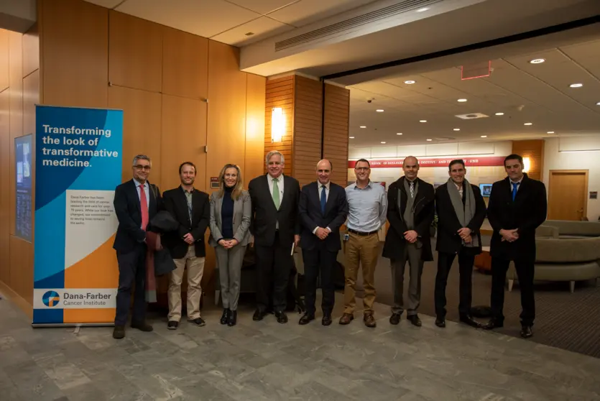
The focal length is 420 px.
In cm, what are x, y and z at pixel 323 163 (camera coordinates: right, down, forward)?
(26, -40, 459)

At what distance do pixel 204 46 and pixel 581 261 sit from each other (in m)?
6.43

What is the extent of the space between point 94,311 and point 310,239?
235 cm

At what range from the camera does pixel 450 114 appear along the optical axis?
10688mm

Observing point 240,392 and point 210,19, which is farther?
point 210,19

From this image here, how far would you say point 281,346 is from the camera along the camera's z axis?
3.96 m

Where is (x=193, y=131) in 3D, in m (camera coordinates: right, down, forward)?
(-1.43, -0.93, 5.71)

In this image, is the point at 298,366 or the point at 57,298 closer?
the point at 298,366

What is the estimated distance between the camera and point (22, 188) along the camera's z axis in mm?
4949

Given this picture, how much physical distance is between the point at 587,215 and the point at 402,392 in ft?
46.2

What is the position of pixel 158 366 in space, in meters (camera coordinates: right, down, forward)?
(-1.15, 1.35, 3.45)

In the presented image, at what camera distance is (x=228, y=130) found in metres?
6.08

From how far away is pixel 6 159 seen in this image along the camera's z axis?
217 inches

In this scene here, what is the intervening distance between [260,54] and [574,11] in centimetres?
364

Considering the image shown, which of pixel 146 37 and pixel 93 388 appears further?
pixel 146 37

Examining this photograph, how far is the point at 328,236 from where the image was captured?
4.54 meters

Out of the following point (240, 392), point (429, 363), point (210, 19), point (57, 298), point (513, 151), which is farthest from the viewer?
point (513, 151)

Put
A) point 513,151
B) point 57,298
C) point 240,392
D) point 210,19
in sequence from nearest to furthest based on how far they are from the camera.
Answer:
point 240,392 → point 57,298 → point 210,19 → point 513,151

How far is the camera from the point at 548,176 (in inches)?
575

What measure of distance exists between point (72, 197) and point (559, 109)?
10094 mm

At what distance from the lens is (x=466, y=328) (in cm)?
458

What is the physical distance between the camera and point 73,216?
4.27m

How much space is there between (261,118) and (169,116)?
4.92ft
